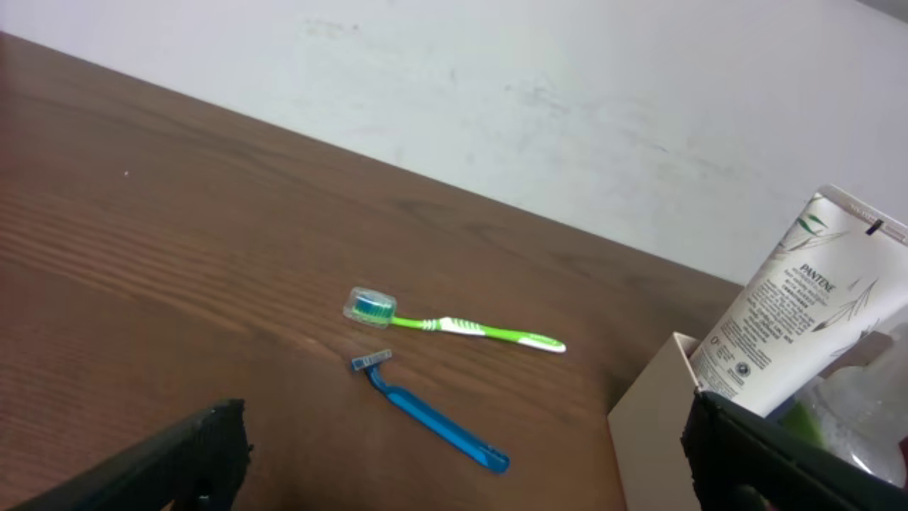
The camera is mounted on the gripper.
Which direction, left or right from the camera's perspective, does the green toothbrush at pixel (x=371, y=307) travel if someone pushes it directly away from the white tube at pixel (x=827, y=286)? left
In a re-render with exponential distance fog, which would show weaker contrast, the white tube at pixel (x=827, y=286) or the green toothbrush at pixel (x=371, y=307)? the green toothbrush
Is pulling the blue razor at pixel (x=477, y=449) to the right in the photo a way to move it away from the white tube at pixel (x=827, y=286)? no
Which edge of the green toothbrush at pixel (x=371, y=307), left or right as the camera sees it, should a person grab to hold it at the end farthest from the gripper? left
Reading the photo as a north-up map, which of the white tube at pixel (x=827, y=286) or the blue razor at pixel (x=477, y=449) would you reach first when walking in from its northern edge? the white tube
